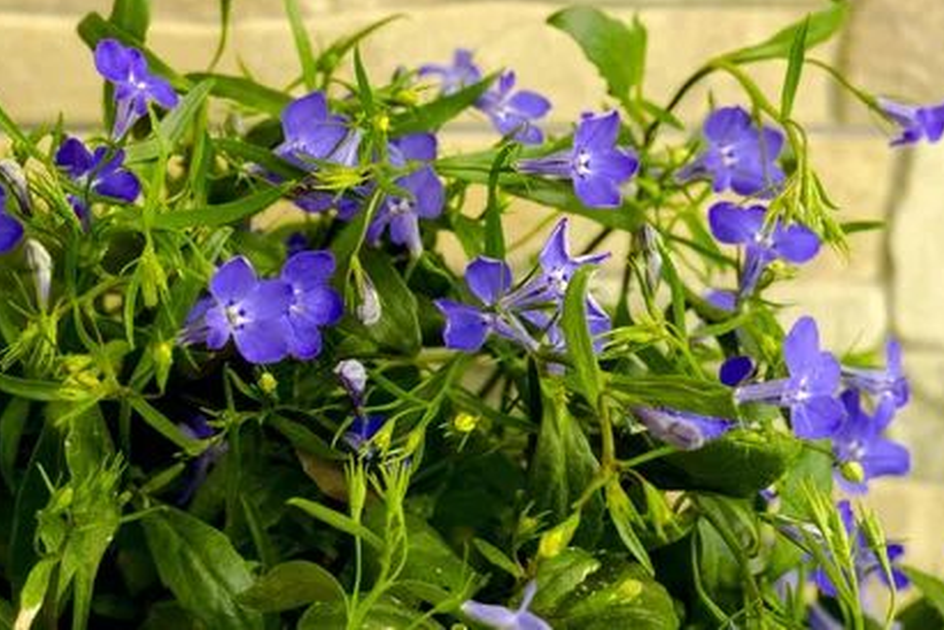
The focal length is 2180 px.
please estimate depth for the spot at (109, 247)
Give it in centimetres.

31.5 cm, roughly.

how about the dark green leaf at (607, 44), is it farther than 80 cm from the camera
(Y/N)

N.

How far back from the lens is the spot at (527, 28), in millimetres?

Estimated at 423 mm.

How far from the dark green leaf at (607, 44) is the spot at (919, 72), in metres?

roughly 0.112 m

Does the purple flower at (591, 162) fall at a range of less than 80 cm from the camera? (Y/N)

Y.

